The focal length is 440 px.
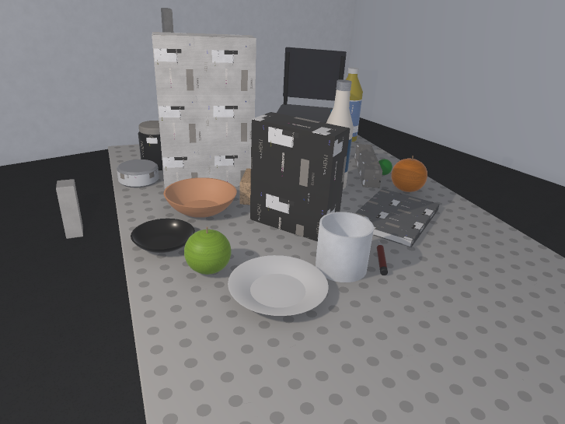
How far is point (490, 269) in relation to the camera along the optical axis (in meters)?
0.727

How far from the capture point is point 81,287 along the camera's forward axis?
1960 millimetres

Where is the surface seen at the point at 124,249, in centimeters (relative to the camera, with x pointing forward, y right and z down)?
(72.9, -25.9, 6.1)

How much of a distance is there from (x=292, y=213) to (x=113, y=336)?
123.1cm

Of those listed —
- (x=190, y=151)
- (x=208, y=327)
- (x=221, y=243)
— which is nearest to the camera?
(x=208, y=327)

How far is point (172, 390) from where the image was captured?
48.3 centimetres

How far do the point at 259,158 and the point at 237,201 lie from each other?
0.528 ft

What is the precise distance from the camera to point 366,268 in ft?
2.257

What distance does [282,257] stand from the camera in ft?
2.296

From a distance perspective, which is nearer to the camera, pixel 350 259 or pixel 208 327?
pixel 208 327

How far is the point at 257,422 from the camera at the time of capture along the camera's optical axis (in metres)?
0.451

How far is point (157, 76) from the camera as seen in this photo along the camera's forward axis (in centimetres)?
83.3

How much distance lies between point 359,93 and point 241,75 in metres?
0.480

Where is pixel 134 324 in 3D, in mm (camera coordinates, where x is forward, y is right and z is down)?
(571, -191, 146)

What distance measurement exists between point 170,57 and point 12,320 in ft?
4.770

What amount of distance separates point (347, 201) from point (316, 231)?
0.187 metres

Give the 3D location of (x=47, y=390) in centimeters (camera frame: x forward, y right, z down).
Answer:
(146.9, -77.9, 59.1)

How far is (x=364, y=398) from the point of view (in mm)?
484

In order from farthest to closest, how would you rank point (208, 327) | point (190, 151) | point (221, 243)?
point (190, 151)
point (221, 243)
point (208, 327)

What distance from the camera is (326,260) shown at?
26.43 inches

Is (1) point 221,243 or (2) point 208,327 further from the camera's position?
(1) point 221,243

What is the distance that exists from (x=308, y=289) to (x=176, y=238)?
0.845 ft
